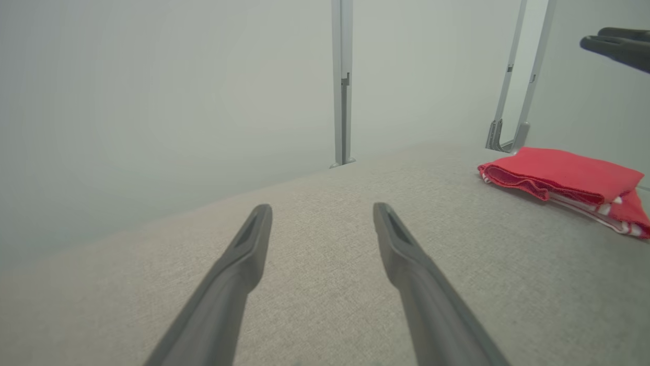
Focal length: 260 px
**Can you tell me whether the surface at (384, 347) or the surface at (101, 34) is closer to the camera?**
The surface at (384, 347).

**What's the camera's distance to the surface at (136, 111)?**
Approximately 0.514m.

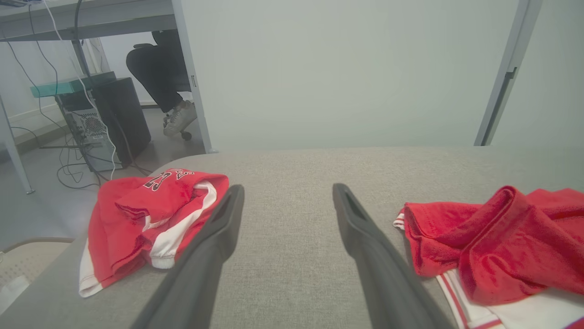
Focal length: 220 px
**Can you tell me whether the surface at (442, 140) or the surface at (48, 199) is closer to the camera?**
The surface at (442, 140).

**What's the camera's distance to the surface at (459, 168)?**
Approximately 0.376m.

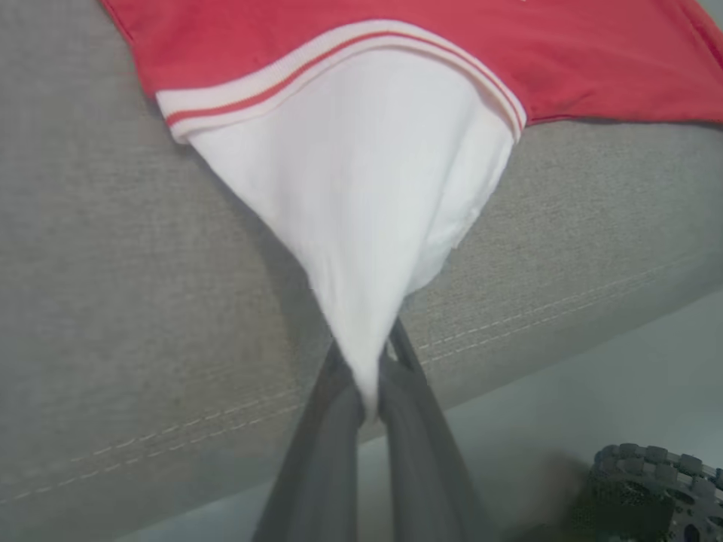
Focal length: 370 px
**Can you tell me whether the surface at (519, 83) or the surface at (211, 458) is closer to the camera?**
The surface at (211, 458).

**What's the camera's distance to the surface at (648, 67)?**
Approximately 0.222m.

